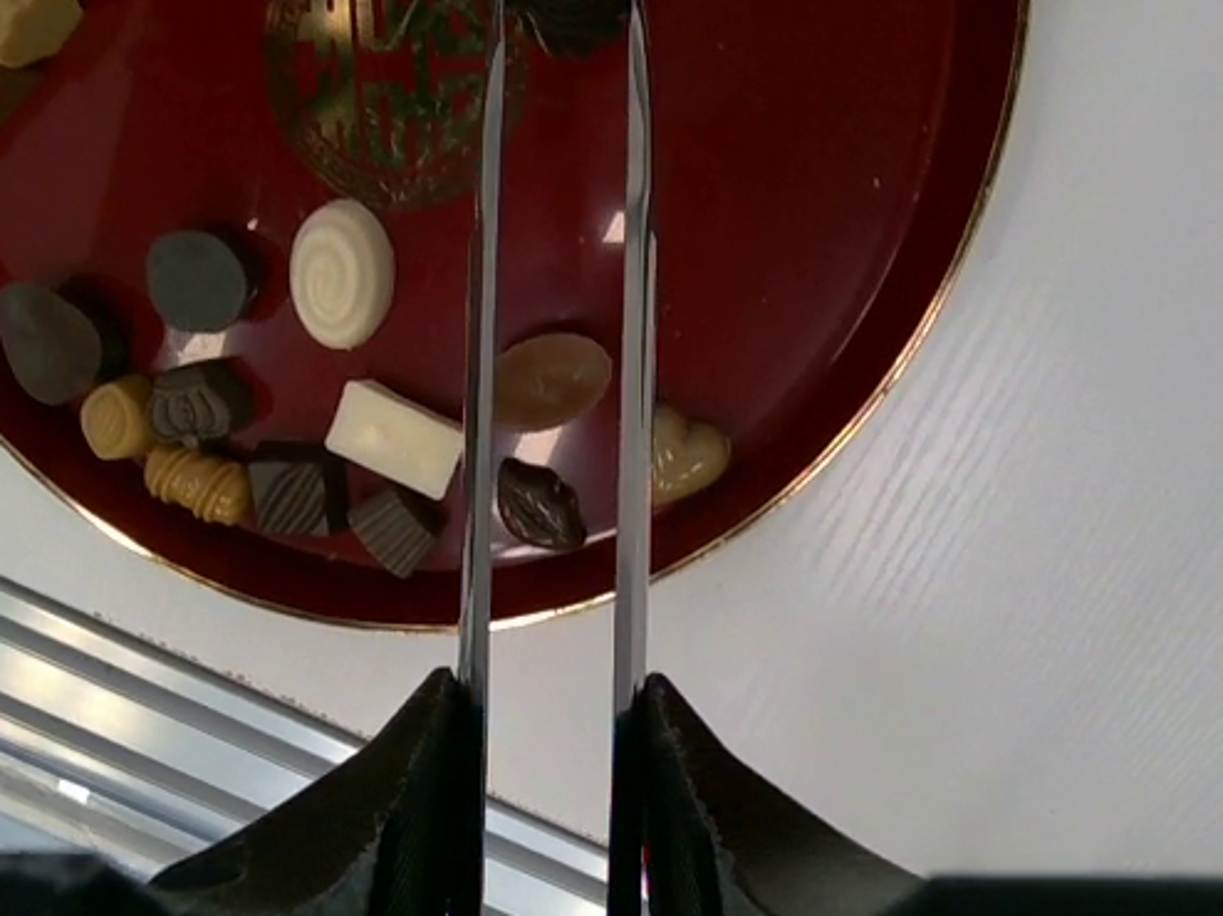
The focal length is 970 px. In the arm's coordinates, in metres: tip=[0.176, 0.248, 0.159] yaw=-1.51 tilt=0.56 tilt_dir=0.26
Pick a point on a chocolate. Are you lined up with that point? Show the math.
Chocolate: pixel (540, 508)
Where the gripper would land: (618, 482)
Error right in the image ≈ -0.021 m
Error up in the image ≈ -0.006 m
Image right, in the arm's axes = (cos(yaw), sin(yaw)) = (cos(-1.51), sin(-1.51)) = (0.061, -0.998)
Image up, in the arm's axes = (-sin(yaw), cos(yaw)) = (0.998, 0.061)
Move = error right × image right + error up × image up = -0.021 × (0.061, -0.998) + (-0.006) × (0.998, 0.061) = (-0.007, 0.021) m
Goal = tip + move = (0.176, 0.248) + (-0.007, 0.021) = (0.169, 0.269) m
Length of the move = √((-0.007)² + 0.021²) = 0.022 m
Lined up (within 0.02 m)? 0.022 ≥ 0.02, so no
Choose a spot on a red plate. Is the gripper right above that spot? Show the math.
Red plate: pixel (830, 117)
Where the gripper would land: (618, 482)
Error right in the image ≈ 0.051 m
Error up in the image ≈ 0.097 m
Image right, in the arm's axes = (cos(yaw), sin(yaw)) = (cos(-1.51), sin(-1.51)) = (0.061, -0.998)
Image up, in the arm's axes = (-sin(yaw), cos(yaw)) = (0.998, 0.061)
Move = error right × image right + error up × image up = 0.051 × (0.061, -0.998) + 0.097 × (0.998, 0.061) = (0.100, -0.045) m
Goal = tip + move = (0.176, 0.248) + (0.100, -0.045) = (0.276, 0.203) m
Length of the move = √(0.100² + (-0.045)²) = 0.110 m
Lined up (within 0.02 m)? 0.110 ≥ 0.02, so no
